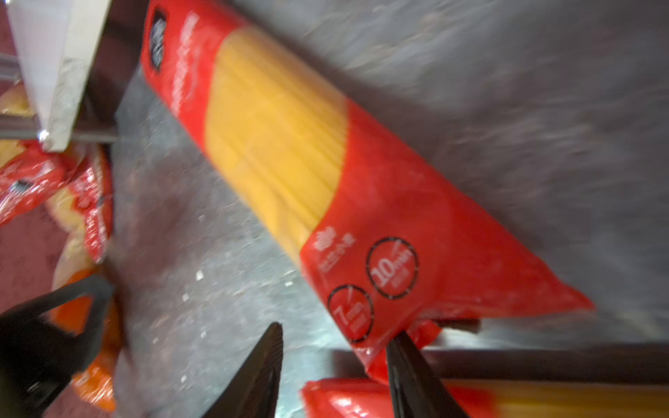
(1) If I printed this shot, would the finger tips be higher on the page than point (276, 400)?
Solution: Yes.
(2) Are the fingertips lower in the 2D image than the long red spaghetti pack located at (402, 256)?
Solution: Yes.
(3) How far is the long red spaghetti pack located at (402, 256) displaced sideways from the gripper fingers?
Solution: Right by 0.027 m.
